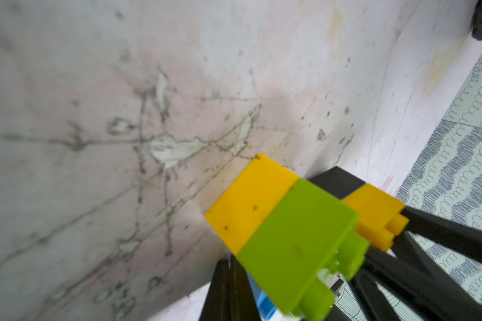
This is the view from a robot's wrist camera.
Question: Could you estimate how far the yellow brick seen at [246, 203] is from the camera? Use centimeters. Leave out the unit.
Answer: 6.7

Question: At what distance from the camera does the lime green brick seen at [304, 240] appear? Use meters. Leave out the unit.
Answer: 0.054

